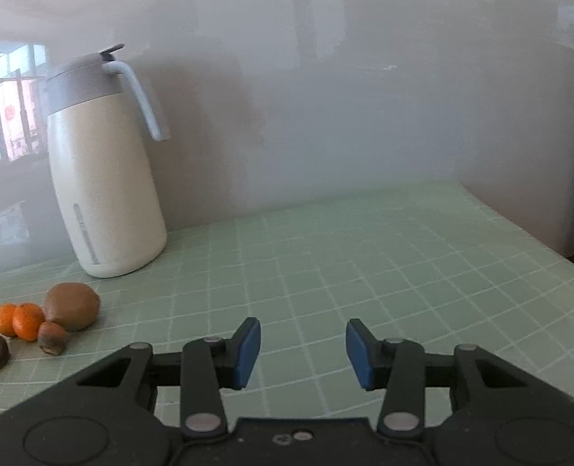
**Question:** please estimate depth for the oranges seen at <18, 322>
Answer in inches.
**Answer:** Close to 10.2 inches.

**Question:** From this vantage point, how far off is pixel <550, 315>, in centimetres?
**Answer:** The depth is 21.6 centimetres.

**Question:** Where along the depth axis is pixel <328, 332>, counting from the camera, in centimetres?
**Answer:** It's 25.6 centimetres away.

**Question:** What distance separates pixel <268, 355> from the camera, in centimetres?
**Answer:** Pixel <268, 355> sits about 24.3 centimetres away.

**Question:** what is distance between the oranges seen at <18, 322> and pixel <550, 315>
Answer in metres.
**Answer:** Roughly 0.507 metres in a straight line.

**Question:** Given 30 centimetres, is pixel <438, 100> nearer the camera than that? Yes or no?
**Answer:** No.

